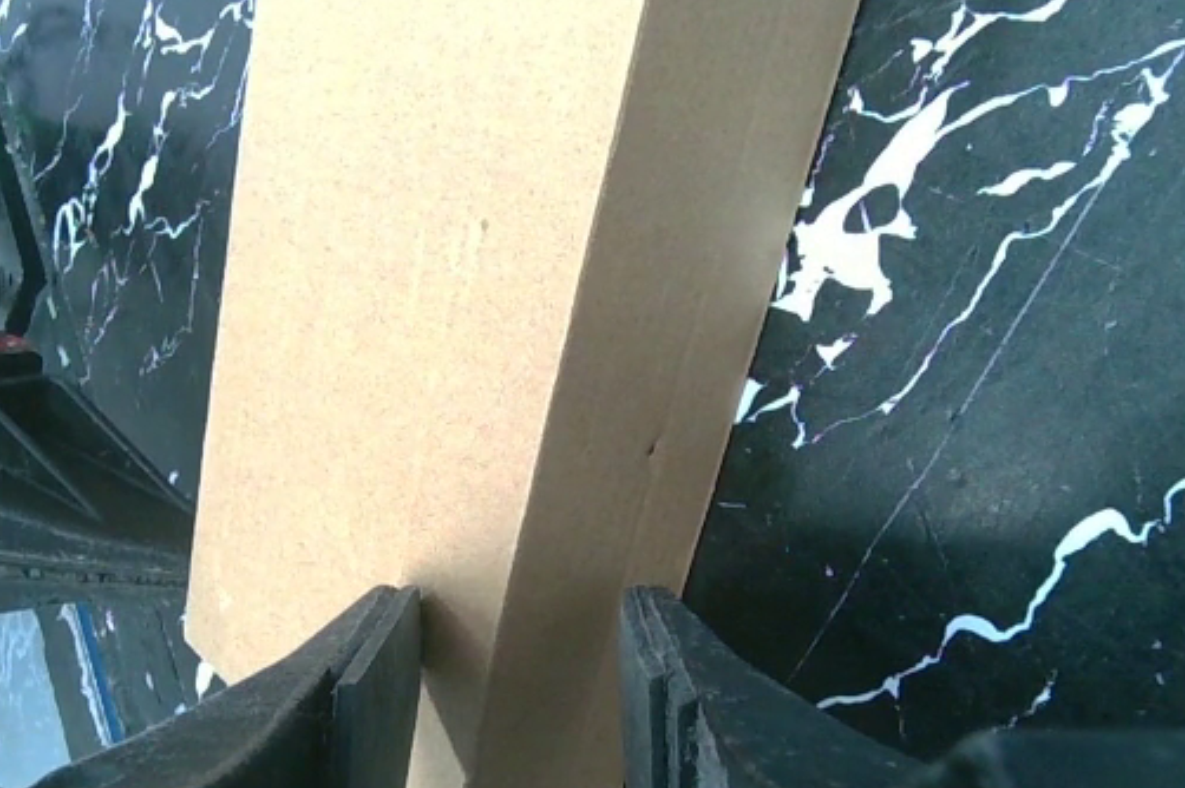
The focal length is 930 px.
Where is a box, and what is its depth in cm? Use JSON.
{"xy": [499, 230], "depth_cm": 13.0}
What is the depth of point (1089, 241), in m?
0.125
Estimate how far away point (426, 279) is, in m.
0.140
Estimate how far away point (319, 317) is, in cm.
15.9
